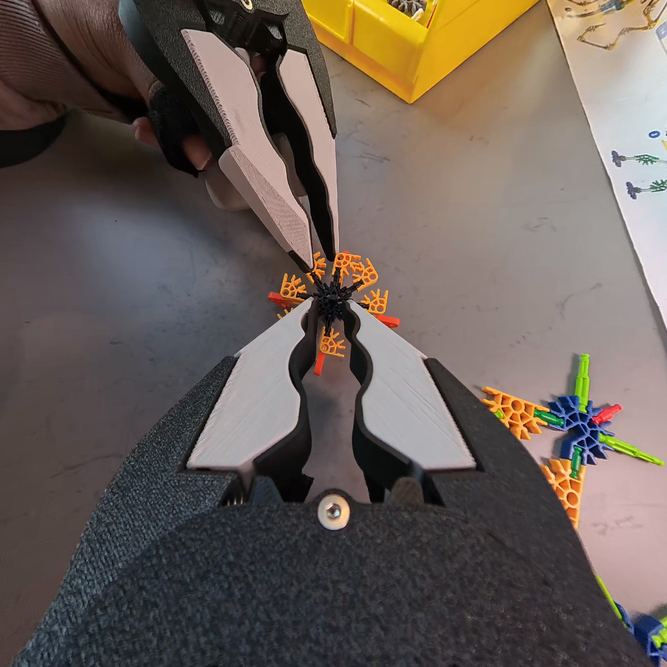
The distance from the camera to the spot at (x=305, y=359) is 4.1 in.
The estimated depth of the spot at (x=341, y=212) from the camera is 8.0 in.
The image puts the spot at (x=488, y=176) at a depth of 8.5 in.
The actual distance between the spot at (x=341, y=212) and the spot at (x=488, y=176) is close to 4.7 in.
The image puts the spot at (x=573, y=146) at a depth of 9.0 in.
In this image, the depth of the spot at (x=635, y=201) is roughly 8.4 in.
